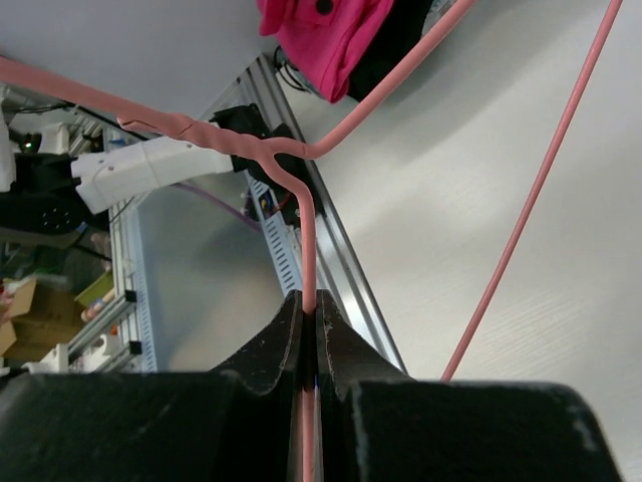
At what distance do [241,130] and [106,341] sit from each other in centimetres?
62.5

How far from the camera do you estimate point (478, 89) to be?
1.610 feet

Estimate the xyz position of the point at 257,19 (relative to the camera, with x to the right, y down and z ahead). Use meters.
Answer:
(-0.120, -0.425, 0.738)

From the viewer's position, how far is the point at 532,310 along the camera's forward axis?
398 mm

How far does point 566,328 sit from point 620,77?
10.36 inches

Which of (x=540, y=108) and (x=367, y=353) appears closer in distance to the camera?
(x=367, y=353)

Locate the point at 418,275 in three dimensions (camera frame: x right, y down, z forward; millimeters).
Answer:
(120, 38, 481)

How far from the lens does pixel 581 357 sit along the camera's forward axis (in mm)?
364

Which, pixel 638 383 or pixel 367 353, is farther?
pixel 638 383

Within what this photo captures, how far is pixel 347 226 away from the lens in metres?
0.565

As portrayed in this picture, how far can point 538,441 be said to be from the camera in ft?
0.102

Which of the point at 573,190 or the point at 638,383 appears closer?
the point at 638,383

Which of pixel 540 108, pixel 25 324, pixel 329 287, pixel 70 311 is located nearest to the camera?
pixel 540 108

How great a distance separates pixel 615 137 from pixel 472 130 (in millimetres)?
147

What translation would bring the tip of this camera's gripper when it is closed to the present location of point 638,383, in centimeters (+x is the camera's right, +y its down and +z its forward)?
(27.8, 10.0, 18.7)

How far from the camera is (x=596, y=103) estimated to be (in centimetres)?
40.7

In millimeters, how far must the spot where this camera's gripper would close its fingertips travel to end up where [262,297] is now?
496

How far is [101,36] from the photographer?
65.8 centimetres

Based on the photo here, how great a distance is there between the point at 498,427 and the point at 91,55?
83.8cm

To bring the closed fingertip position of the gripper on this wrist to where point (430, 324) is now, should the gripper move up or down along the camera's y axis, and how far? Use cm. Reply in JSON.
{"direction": "down", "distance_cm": 7.4}

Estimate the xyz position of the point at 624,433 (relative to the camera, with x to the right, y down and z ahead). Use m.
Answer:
(0.261, 0.162, 0.334)

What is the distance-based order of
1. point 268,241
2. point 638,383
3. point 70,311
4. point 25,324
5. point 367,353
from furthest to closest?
point 70,311 > point 25,324 > point 268,241 > point 638,383 > point 367,353

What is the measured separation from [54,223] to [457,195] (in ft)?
1.624

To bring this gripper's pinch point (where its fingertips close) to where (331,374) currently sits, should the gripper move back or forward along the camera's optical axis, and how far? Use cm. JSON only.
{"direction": "back", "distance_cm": 7.4}

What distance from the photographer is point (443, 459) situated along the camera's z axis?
30mm

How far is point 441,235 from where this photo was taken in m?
0.476

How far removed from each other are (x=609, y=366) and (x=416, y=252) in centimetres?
22.2
